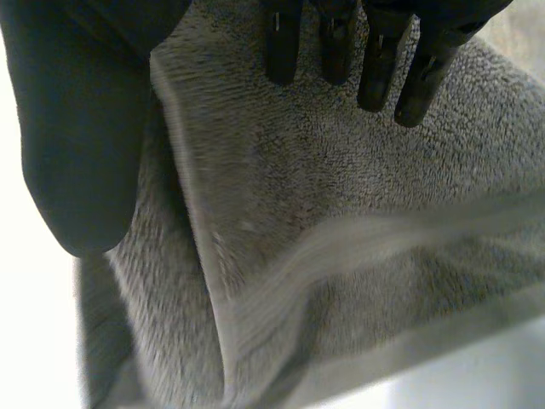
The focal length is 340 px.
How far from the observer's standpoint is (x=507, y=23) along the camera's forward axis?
1.731 ft

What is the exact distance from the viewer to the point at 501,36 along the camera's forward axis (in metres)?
0.54
